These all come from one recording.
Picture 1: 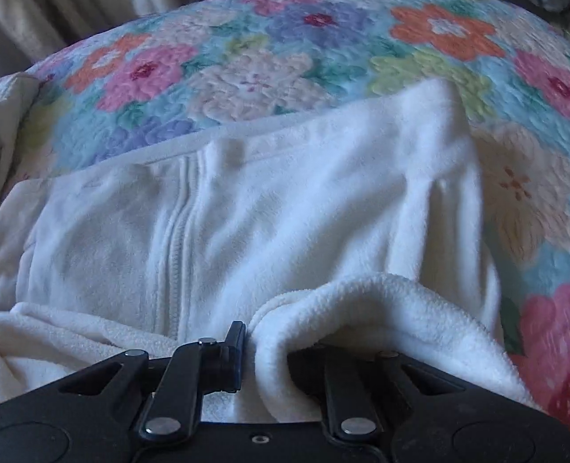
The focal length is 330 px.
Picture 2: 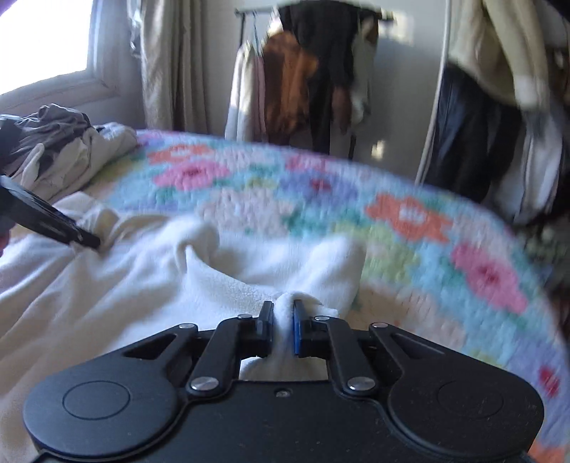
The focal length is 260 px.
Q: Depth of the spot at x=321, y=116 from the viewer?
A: 86.2 cm
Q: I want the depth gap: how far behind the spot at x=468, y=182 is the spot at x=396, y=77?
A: 18.1 cm
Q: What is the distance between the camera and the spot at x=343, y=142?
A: 92.1 cm
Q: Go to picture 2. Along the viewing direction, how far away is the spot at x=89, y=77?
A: 91.1 cm
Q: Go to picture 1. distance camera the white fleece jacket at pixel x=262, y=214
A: 23.1 cm
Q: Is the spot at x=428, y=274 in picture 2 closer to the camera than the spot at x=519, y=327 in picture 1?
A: nope
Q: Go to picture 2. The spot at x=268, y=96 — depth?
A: 89.6 cm
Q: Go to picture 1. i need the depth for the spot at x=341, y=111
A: 23.0 cm
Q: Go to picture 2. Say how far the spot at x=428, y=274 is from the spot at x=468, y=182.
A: 64.7 cm
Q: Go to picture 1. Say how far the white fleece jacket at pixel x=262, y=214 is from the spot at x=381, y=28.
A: 34.5 cm
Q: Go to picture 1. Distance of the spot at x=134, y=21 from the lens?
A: 59.7 cm
